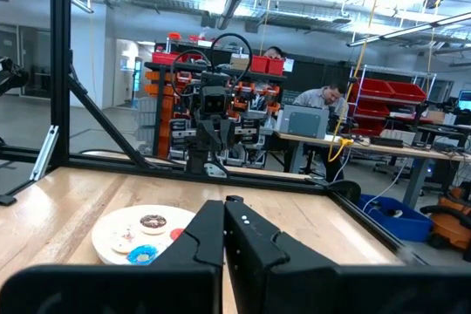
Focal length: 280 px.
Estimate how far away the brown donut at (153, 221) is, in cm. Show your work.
Actual size ≈ 4.4 cm
Edge pixels: (139, 221), (166, 221)
Size in the image = 166 - 139 = 27 px
Depth = focal length * actual size / size in the image = 280 * 4.4 / 27 = 45.6 cm
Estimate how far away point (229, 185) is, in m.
0.733
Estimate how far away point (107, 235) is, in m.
0.416
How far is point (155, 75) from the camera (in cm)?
250.6
